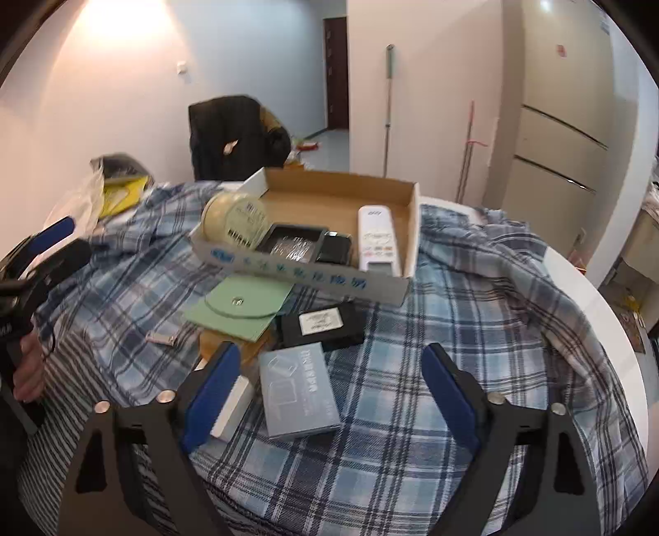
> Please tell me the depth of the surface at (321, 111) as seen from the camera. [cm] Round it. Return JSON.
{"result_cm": 359}
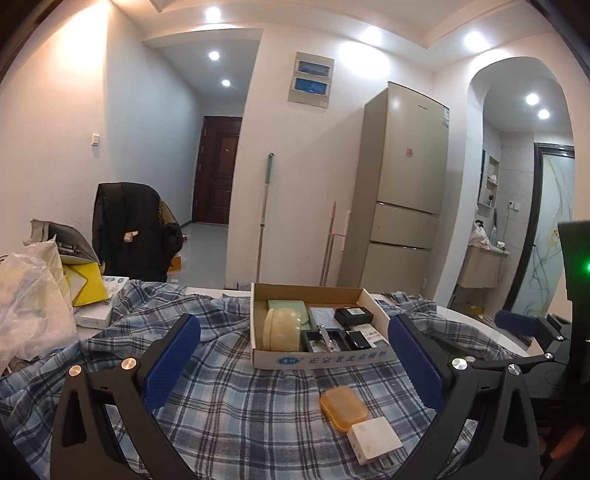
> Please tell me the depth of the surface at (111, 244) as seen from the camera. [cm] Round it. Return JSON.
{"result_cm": 108}
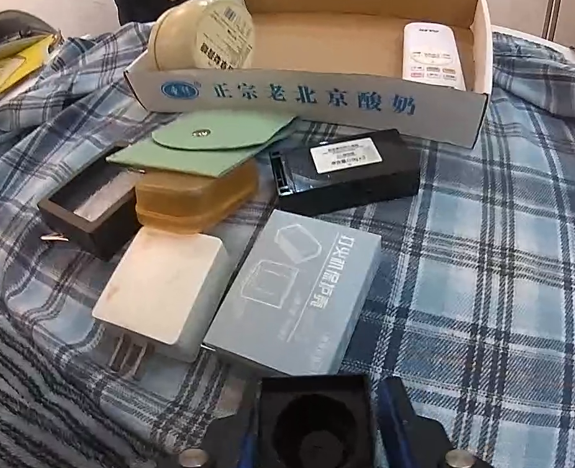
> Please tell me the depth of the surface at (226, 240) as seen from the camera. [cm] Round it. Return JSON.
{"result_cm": 18}
